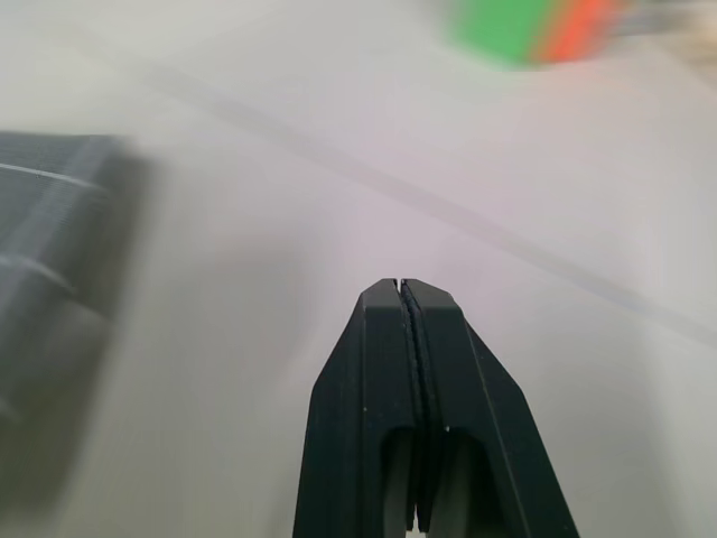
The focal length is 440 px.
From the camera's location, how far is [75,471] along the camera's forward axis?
107 mm

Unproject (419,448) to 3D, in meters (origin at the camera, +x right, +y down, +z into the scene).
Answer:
(0.009, 0.025, 0.061)

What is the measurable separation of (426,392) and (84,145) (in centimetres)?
17.2

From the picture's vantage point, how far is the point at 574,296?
17.2cm

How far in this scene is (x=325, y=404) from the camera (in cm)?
6.3

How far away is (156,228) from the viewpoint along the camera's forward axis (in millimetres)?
157

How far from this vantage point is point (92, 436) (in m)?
0.11

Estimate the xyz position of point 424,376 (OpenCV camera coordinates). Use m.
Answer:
(0.010, 0.016, 0.064)

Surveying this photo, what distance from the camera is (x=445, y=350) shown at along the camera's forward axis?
2.66 inches

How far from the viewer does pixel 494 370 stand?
66mm

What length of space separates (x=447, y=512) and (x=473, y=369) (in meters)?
0.02

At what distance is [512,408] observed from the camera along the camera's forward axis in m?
0.06

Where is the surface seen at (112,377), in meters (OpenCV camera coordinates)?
(-0.067, 0.030, 0.122)

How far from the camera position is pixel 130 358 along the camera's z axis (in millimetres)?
126
